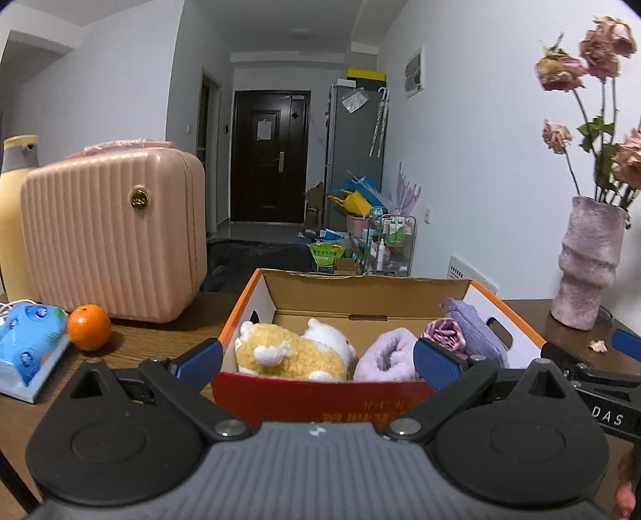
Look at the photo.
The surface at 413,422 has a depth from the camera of six centimetres.
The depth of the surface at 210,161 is three hundred sixty centimetres.
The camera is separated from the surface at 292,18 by two hundred fifty-three centimetres.
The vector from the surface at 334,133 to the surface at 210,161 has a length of one hundred eighty-four centimetres.
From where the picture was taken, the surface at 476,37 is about ninety-six centimetres away.
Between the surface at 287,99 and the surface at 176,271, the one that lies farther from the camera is the surface at 287,99.
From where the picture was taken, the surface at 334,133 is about two hundred sixty-eight centimetres away.
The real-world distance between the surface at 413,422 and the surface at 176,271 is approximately thirty-six centimetres.
